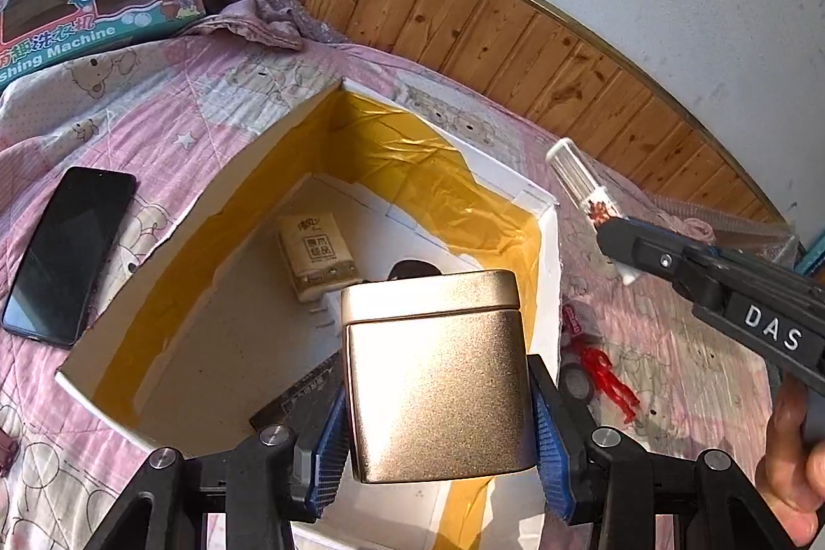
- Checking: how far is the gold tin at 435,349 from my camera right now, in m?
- 0.092 meters
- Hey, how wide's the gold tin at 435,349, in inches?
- 1.7 inches
